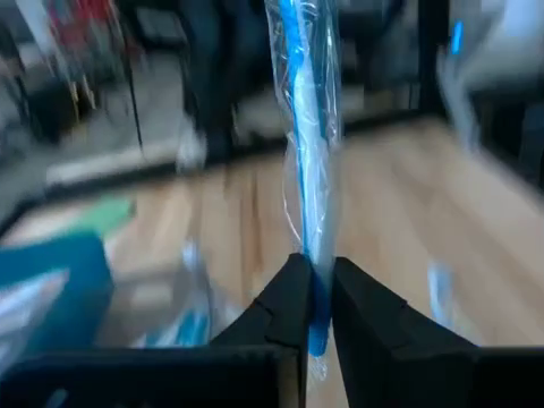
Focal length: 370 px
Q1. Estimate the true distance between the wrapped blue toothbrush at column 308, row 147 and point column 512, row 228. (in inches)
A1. about 13.6 inches

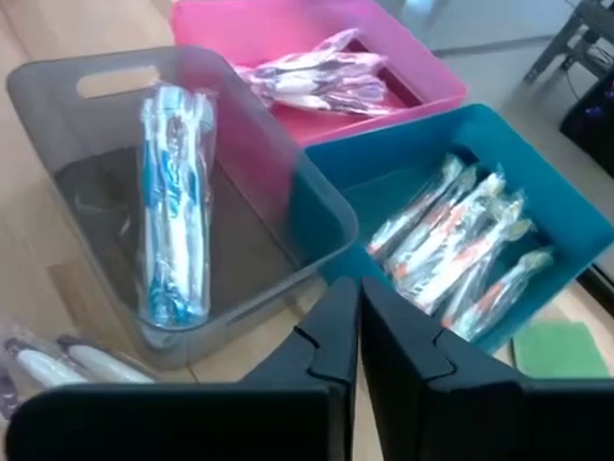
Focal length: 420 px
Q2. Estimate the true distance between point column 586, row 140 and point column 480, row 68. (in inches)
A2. about 30.5 inches

